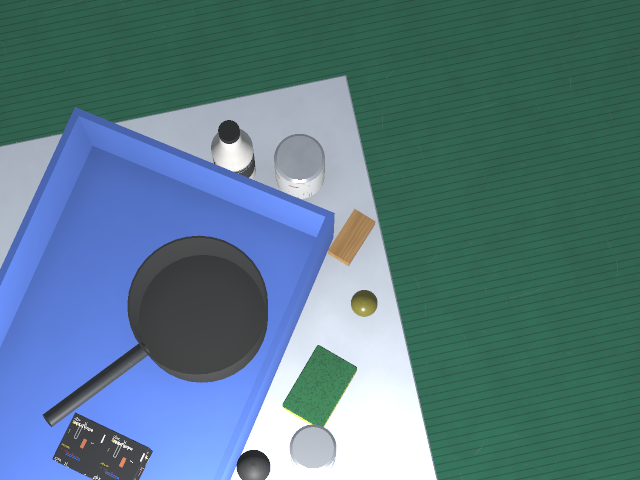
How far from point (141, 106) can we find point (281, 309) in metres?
1.013

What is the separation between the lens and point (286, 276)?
269.9cm

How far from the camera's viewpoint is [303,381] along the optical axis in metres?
2.638

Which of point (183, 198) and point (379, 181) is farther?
point (379, 181)

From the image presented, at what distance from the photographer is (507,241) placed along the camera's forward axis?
3533 mm

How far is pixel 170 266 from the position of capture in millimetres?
2697

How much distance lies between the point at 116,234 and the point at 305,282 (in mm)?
342

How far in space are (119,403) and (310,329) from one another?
301 mm

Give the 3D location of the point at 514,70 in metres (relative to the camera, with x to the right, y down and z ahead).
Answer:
(0.387, -0.337, 3.603)

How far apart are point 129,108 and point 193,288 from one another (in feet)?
3.190

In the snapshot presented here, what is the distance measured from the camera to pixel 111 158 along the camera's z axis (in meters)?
2.735

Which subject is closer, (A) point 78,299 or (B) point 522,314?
(A) point 78,299

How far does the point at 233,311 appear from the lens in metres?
2.684

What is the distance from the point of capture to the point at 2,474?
2.638 m

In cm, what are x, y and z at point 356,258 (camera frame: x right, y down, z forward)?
(5.5, 2.8, 270.8)

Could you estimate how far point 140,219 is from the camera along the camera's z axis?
271.6 centimetres

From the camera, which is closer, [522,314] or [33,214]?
[33,214]
